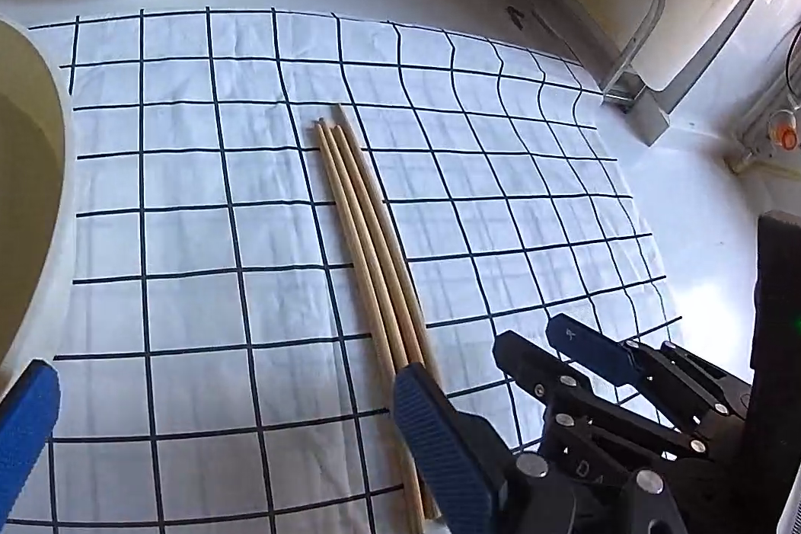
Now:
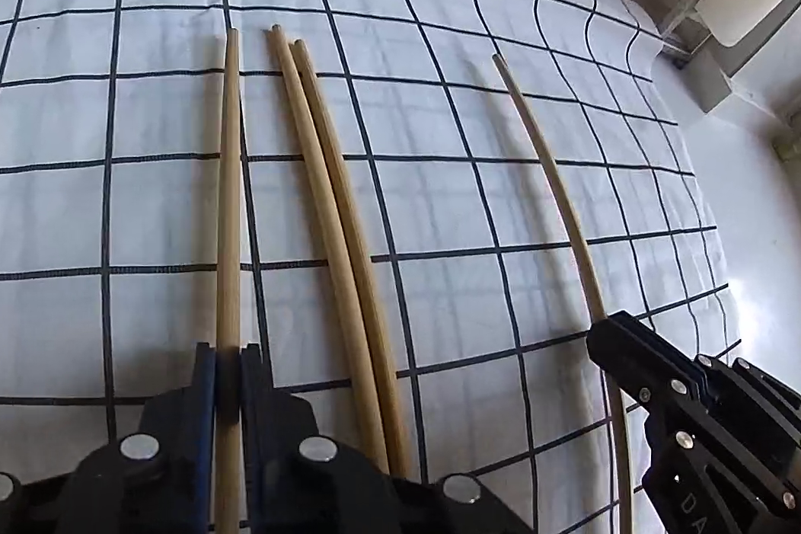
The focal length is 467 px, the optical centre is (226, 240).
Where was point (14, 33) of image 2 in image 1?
[143, 115]
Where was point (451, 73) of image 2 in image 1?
[436, 143]
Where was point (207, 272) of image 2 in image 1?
[299, 270]
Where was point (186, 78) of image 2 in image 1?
[270, 153]
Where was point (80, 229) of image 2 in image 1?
[219, 247]
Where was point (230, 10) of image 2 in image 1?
[290, 104]
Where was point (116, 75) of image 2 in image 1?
[224, 149]
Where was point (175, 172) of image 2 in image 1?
[273, 212]
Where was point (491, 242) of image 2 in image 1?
[465, 251]
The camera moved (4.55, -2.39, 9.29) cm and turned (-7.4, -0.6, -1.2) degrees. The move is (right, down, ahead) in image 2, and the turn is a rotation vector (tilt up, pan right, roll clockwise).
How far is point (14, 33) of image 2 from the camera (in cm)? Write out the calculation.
In image 1: (143, 115)
Lens distortion: too large to triangulate
Depth ~ 17.2 cm
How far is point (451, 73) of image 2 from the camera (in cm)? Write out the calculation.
In image 1: (436, 143)
Lens distortion: too large to triangulate
Depth ~ 18.6 cm
